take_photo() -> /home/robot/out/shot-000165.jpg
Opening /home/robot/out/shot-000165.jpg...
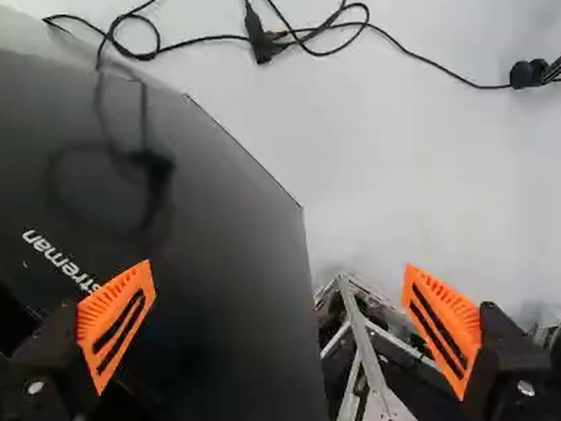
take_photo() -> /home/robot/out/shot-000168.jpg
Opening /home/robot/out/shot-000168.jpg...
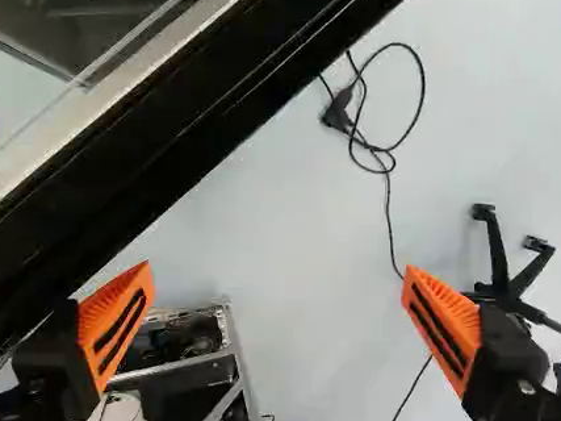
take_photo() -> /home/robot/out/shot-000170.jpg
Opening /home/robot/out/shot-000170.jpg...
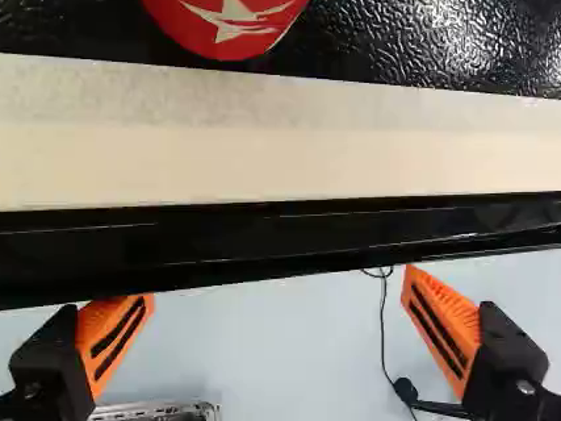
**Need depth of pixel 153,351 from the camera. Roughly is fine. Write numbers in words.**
Nine hundred one millimetres.

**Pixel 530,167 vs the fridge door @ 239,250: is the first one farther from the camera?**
Yes.

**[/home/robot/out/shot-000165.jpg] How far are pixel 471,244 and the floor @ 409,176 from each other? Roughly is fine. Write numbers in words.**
Two hundred ninety millimetres.

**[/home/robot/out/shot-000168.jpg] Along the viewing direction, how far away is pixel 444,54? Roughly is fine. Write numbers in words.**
One thousand forty-five millimetres.

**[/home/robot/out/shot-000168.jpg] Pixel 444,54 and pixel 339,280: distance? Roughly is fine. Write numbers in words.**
Eight hundred forty-five millimetres.

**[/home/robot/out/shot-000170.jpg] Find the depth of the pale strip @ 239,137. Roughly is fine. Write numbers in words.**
One hundred twenty-five millimetres.

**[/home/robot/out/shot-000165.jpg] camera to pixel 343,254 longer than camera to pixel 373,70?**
Yes.

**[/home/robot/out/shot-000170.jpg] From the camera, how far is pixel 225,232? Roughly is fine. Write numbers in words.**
One hundred thirty millimetres.

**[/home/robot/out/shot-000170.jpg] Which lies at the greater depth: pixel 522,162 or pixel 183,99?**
Pixel 522,162.

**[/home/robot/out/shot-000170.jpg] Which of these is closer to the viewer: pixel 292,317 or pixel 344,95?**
Pixel 344,95.

